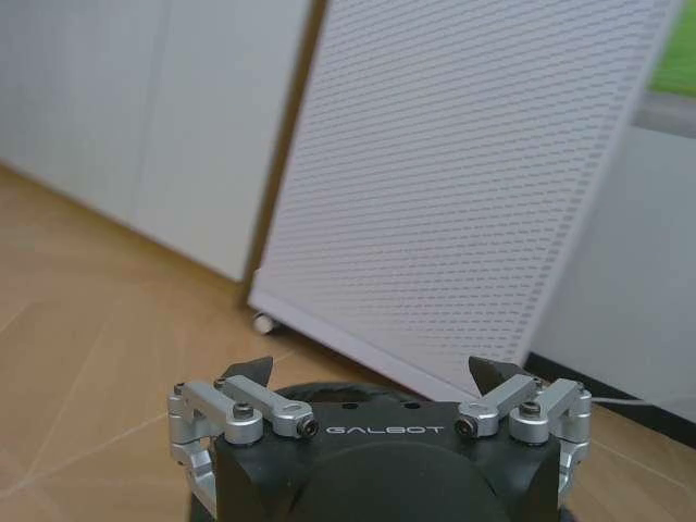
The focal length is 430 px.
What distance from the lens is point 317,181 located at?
0.844 metres

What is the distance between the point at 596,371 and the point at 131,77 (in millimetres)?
1431

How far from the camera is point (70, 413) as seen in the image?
0.565m

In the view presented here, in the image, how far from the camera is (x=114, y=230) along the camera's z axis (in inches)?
50.15

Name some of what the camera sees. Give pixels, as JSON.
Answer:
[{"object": "bin", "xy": [359, 389]}]

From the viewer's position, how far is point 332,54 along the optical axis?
31.58 inches

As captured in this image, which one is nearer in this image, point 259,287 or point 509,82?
point 509,82

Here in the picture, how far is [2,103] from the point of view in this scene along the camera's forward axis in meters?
1.331

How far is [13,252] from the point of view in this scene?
37.86 inches

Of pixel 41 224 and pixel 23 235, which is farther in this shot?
pixel 41 224

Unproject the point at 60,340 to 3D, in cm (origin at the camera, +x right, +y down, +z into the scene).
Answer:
(-48.4, 12.4, 70.8)

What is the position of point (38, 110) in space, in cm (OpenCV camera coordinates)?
(-92.7, -46.5, 126.1)

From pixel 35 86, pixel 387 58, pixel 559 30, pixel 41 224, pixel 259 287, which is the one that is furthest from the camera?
pixel 35 86

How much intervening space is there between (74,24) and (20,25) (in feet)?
0.785

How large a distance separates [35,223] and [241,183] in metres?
0.653

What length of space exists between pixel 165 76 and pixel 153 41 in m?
0.096

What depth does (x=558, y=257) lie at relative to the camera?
66.5 cm

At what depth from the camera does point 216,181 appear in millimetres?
990
